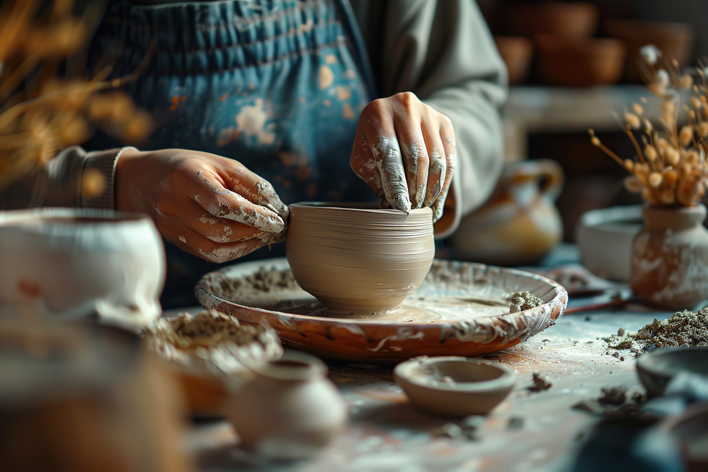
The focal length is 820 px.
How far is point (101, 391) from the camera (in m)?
0.425
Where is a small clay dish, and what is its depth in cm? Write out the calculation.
Pixel: (454, 384)
Endpoints: (396, 381), (512, 387)
Apparent size = sqrt((512 - 396)^2 + (387 - 381)^2) = 116 px
True size: about 8.4 cm
Distance from the camera = focal length * true size / apparent size = 820 * 8.4 / 116 = 59.4 cm
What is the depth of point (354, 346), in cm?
66.9
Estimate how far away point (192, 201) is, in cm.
79.5
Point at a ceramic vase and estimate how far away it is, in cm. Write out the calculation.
Pixel: (288, 407)
Endpoints: (236, 430), (335, 388)
Apparent size = sqrt((335 - 236)^2 + (430 - 388)^2) = 108 px
True size: about 6.8 cm
Distance from the camera = focal length * true size / apparent size = 820 * 6.8 / 108 = 51.6 cm
